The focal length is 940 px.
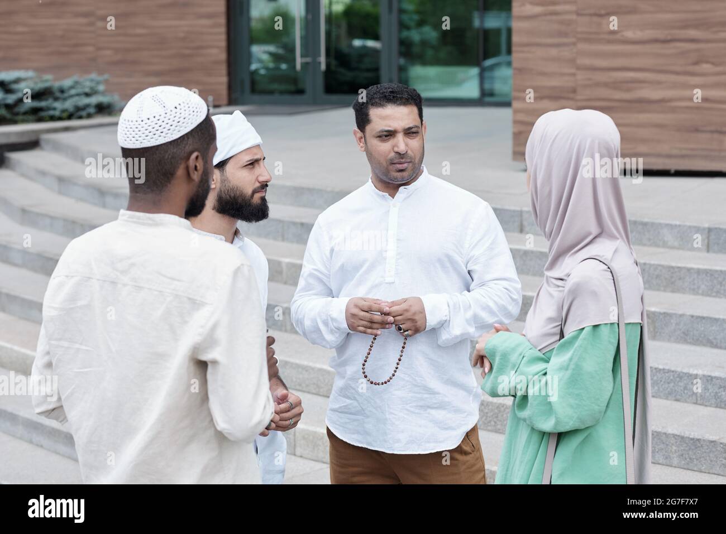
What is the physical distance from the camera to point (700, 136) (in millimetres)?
7895

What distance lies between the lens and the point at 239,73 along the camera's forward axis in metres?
15.9

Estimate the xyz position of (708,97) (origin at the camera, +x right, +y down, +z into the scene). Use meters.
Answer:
(2.87, -1.41, 7.77)

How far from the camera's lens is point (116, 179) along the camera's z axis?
31.6ft

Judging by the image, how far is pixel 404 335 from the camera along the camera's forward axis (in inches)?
122

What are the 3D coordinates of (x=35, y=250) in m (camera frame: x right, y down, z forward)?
(-2.80, -0.14, 7.99)

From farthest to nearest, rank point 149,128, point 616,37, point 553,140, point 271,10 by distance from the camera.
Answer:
point 271,10 > point 616,37 > point 553,140 > point 149,128

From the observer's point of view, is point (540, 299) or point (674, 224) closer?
point (540, 299)

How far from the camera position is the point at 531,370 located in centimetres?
262

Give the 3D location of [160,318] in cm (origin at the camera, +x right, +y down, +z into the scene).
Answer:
(-45, 11, 206)

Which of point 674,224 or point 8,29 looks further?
point 8,29

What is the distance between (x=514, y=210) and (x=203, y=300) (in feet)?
16.4

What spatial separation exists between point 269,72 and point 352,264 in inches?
518

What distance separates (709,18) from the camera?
301 inches

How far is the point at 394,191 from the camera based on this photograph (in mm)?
3270

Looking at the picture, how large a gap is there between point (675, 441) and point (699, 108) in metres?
4.24

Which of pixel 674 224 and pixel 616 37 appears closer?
pixel 674 224

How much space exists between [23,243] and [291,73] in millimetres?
8274

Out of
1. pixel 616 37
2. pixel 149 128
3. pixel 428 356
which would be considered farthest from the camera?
pixel 616 37

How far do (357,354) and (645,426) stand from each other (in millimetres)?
994

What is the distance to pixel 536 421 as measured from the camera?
8.59ft

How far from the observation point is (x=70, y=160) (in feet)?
35.4

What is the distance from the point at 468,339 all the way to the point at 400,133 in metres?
0.74
